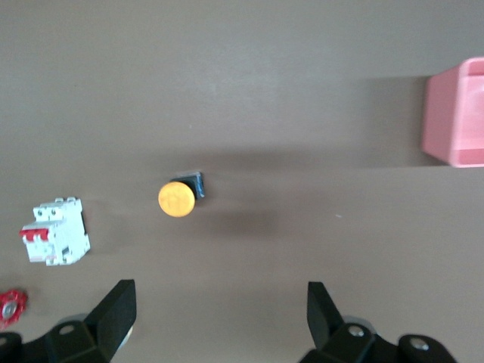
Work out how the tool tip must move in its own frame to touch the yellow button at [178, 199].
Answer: left 5.9 cm, then up 2.4 cm, then forward 15.9 cm
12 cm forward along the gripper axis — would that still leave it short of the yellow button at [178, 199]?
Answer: yes
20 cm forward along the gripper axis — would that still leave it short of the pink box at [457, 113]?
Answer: no
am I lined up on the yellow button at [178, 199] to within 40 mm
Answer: no
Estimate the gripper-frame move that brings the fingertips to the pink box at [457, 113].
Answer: right 23.1 cm, then up 11.4 cm, then forward 14.6 cm
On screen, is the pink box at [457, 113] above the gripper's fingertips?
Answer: yes
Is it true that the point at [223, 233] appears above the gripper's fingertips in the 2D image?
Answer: yes
